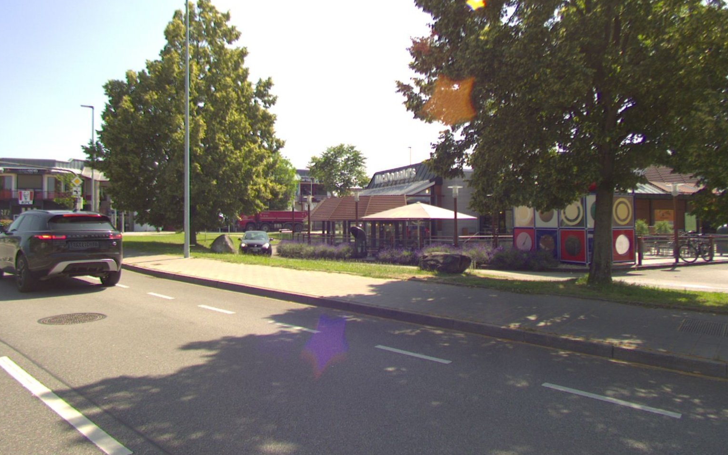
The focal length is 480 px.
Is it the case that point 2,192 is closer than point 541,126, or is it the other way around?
point 541,126

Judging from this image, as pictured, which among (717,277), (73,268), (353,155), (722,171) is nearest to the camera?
(722,171)

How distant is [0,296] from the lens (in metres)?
9.01

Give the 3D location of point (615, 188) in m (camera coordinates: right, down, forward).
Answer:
(4.99, -0.76, 9.82)

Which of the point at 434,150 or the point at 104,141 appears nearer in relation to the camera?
the point at 434,150

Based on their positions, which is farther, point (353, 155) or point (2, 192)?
point (2, 192)

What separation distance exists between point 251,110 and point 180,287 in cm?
1406

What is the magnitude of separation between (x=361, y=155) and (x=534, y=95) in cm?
3861

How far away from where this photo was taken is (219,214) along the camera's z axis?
80.4 feet

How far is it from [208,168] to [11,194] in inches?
1974

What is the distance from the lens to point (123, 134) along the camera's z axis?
1971 centimetres

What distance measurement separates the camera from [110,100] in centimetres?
2112

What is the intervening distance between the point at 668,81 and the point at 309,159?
39821 millimetres

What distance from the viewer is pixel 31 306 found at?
8053 millimetres

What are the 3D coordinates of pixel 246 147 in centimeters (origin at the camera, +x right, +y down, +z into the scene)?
(-579, -382, 2285)

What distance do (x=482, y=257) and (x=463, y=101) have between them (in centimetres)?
1090

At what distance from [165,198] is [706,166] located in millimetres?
18785

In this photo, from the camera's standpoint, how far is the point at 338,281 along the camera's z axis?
35.5 ft

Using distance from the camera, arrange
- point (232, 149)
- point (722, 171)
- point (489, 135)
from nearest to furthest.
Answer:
point (722, 171), point (489, 135), point (232, 149)

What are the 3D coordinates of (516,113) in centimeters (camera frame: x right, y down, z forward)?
(302, -223, 965)

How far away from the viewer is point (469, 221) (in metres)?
28.0

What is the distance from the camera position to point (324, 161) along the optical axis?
4660 centimetres

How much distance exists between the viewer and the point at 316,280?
35.9 ft
